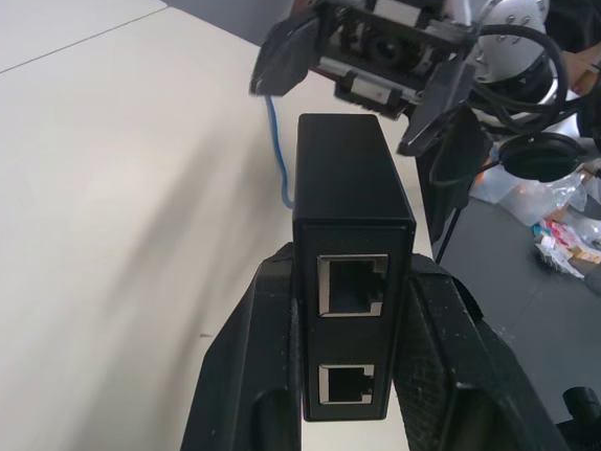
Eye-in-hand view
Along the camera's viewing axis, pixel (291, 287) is 7.8 centimeters out.
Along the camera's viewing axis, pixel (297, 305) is 7.8 centimeters out.
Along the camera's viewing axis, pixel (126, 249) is 25.3 centimeters out.
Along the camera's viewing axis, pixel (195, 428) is 5.7 centimeters out.
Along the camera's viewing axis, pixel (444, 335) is 6.3 centimeters out.
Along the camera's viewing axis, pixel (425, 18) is 17.0 centimeters out.
